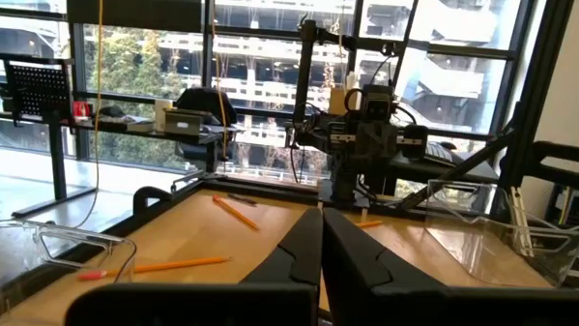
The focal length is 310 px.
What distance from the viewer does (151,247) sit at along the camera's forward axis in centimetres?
49.9

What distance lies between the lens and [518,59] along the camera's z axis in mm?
2508

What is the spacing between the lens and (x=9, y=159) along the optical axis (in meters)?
3.430

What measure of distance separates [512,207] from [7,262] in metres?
0.884

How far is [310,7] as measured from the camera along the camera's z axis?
2.945 meters

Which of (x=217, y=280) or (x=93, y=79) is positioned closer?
(x=217, y=280)

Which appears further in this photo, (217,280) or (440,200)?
(440,200)

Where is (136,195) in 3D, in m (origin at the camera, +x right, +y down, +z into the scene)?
(-0.323, 0.070, 0.663)

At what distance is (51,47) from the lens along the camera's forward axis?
10.596ft

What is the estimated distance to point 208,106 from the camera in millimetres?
2495

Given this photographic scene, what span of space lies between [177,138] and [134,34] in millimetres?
1684

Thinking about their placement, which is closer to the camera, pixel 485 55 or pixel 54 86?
pixel 54 86

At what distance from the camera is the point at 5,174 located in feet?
10.526

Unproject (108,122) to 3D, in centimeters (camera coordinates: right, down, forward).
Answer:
(-119.3, -26.8, 207.4)

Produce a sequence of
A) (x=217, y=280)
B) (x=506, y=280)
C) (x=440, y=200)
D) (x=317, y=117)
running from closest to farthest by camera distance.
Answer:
(x=217, y=280), (x=506, y=280), (x=440, y=200), (x=317, y=117)

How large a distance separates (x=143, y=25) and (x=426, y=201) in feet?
10.627

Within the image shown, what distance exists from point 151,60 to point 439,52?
2.684 meters

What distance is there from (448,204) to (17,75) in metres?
2.608

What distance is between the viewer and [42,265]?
1.309 ft

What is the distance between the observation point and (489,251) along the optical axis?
593mm

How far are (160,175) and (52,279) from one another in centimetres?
323.7

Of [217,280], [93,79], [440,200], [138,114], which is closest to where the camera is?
[217,280]

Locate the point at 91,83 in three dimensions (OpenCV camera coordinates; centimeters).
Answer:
(-205.0, -82.0, 325.4)
